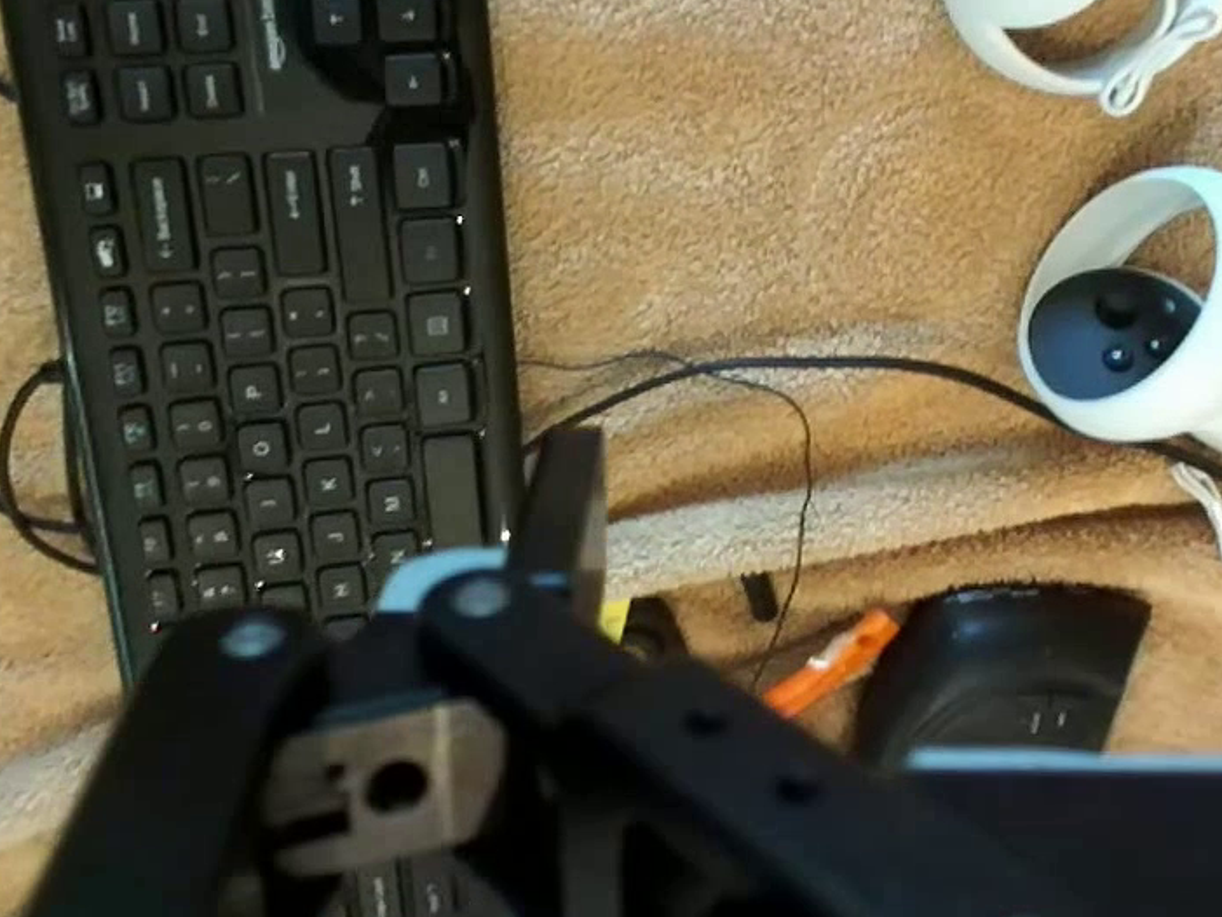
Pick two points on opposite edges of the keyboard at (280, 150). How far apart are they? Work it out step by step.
Actual size ~ 13.7 cm
Edges: (36, 194), (494, 112)
Apparent size = sqrt((494 - 36)**2 + (194 - 112)**2) = 465 px
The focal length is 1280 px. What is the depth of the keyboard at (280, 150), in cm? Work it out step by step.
Depth = focal length * actual size / apparent size = 1280 * 13.7 / 465 = 37.7 cm
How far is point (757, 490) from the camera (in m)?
0.468
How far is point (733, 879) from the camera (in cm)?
8.0
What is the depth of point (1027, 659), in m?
0.465
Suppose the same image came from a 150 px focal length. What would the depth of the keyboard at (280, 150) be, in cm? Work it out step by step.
Depth = focal length * actual size / apparent size = 150 * 13.7 / 465 = 4.4 cm
